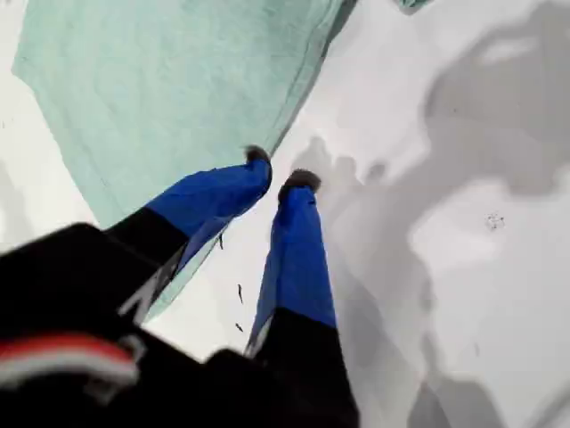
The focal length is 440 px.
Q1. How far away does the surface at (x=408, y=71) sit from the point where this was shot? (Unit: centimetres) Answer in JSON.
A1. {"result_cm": 17}

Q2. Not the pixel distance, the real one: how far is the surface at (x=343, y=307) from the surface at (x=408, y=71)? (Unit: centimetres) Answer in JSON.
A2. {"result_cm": 10}

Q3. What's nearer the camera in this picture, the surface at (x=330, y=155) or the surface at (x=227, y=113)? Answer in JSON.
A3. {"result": "surface at (x=330, y=155)"}

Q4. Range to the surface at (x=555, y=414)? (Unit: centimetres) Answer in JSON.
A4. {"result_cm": 15}

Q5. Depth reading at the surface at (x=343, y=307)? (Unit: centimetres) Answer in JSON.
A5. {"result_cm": 19}

